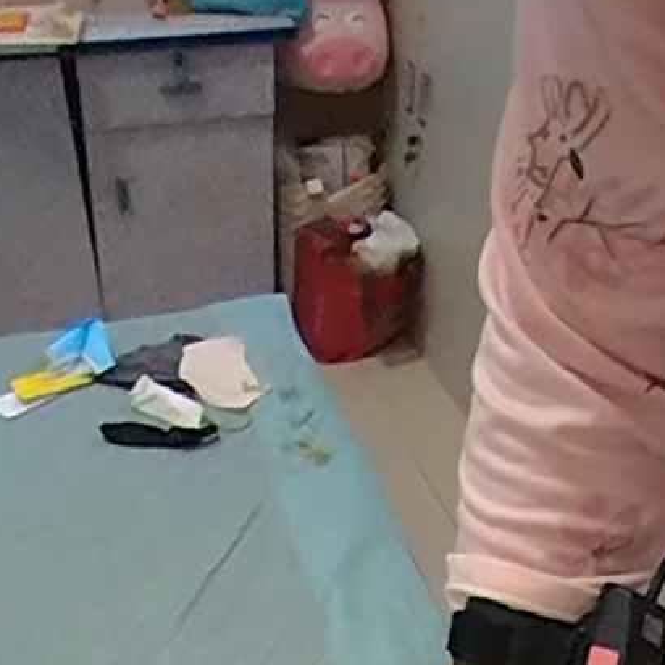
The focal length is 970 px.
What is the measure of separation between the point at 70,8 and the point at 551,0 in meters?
1.66

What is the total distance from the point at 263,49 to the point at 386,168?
0.42 meters

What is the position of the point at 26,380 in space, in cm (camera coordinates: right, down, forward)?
(-37.6, 5.8, 120.7)

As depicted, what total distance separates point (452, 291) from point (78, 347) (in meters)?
0.98

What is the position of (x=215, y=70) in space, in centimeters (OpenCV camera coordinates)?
(-21.7, -48.6, 178.6)

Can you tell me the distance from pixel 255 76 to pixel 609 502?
1544 mm

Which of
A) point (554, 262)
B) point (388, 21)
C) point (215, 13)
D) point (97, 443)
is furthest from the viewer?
point (388, 21)

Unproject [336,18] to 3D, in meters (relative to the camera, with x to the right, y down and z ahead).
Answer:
(0.008, -0.616, 1.884)

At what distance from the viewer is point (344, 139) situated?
2061mm

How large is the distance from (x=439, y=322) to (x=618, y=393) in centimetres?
163.0

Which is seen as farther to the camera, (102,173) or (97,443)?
(102,173)

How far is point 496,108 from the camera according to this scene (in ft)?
6.92

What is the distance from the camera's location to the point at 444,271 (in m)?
2.06

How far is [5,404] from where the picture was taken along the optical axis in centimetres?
119.6

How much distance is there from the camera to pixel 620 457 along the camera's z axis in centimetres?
42.8

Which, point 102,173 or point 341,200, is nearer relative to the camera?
point 102,173

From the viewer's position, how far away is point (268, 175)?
2018 millimetres

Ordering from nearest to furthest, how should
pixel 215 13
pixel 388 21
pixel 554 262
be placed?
1. pixel 554 262
2. pixel 215 13
3. pixel 388 21

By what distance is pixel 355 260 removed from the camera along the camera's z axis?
204.0 cm

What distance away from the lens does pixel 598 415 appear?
42.1cm

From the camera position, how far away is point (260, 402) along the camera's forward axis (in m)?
1.22

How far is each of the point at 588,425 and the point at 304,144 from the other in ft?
5.48
